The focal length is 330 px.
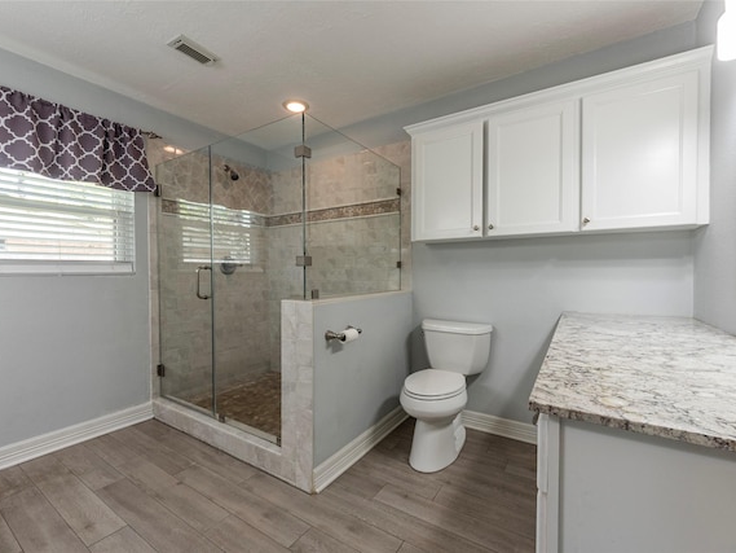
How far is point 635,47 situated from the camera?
1889 mm

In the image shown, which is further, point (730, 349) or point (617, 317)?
point (617, 317)

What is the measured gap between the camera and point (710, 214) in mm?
1560

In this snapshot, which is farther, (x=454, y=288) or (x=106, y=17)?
(x=454, y=288)

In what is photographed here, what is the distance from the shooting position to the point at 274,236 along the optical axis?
2217 millimetres

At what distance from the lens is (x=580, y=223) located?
1793 mm

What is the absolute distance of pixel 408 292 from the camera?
249cm

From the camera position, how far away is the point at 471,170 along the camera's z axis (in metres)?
2.06

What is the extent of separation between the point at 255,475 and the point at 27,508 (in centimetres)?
103

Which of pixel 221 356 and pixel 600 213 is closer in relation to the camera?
pixel 600 213

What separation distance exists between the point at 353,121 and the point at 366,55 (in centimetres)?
85

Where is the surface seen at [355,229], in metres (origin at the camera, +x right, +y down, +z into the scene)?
(-0.10, -0.34, 2.36)

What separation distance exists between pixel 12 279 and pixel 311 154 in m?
1.88

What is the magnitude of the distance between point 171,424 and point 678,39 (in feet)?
12.7

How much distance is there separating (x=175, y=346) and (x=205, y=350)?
242 millimetres

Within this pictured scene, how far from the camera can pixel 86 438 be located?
6.73 ft

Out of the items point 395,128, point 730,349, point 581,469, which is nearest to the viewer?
point 581,469

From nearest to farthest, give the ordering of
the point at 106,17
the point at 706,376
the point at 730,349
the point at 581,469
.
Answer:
the point at 581,469
the point at 706,376
the point at 730,349
the point at 106,17

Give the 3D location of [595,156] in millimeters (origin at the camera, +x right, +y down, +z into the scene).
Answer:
(1173, -624, 1745)

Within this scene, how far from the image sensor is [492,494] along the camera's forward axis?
1654 mm

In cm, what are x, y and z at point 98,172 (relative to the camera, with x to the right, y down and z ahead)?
(-178, -69, 207)

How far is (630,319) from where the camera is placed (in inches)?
70.2

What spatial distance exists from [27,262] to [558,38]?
10.9 feet
